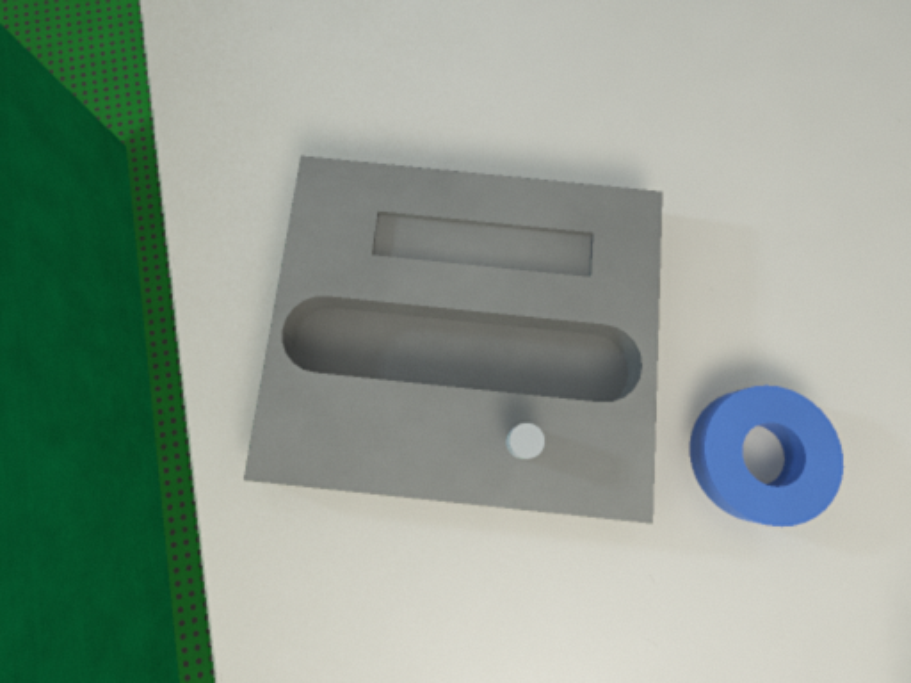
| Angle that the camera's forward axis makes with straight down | 12° |
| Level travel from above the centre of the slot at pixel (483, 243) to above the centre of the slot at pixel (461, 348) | 0.06 meters |
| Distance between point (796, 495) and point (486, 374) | 0.17 meters |
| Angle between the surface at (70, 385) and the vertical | 0° |
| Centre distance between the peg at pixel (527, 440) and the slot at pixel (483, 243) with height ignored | 0.11 meters |
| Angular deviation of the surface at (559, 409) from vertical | 90° |
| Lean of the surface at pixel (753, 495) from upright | 90° |
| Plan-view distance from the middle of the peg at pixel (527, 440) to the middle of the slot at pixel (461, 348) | 0.06 meters |
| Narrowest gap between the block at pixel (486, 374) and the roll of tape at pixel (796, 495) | 0.03 meters |
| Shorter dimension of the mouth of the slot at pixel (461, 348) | 0.04 meters |
